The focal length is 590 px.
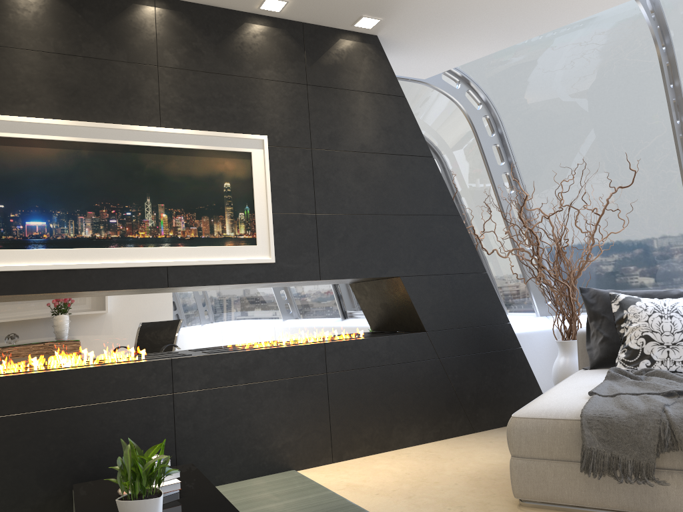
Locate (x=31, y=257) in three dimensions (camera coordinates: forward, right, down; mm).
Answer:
(3047, -1599, 9)

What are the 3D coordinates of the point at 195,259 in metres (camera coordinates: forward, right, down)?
(3.44, -0.85, 0.02)

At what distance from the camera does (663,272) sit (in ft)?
17.5

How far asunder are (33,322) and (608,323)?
11.8 ft

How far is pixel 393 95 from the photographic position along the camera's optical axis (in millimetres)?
4263

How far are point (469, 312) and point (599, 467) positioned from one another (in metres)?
1.95

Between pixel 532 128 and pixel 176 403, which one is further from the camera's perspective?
pixel 532 128

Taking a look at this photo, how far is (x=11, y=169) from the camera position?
3053 mm

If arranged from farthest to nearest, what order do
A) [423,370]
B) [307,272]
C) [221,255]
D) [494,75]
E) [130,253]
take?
[494,75] → [423,370] → [307,272] → [221,255] → [130,253]

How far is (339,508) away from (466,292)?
2022mm

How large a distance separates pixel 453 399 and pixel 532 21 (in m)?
2.75

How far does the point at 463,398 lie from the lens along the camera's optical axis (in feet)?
14.0

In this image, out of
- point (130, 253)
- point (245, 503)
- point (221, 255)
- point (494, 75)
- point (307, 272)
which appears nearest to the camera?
point (245, 503)

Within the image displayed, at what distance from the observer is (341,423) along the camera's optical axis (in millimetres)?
3791

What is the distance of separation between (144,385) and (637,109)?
14.9 feet

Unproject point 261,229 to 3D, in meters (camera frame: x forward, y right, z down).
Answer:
(3.66, -0.49, -0.16)

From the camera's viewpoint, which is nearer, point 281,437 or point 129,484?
point 129,484

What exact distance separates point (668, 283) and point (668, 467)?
3396 millimetres

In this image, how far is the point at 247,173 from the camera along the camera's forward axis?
366 centimetres

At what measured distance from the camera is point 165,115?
11.4 feet

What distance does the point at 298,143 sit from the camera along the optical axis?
3859 millimetres

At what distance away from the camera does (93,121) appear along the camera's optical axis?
3.27 m
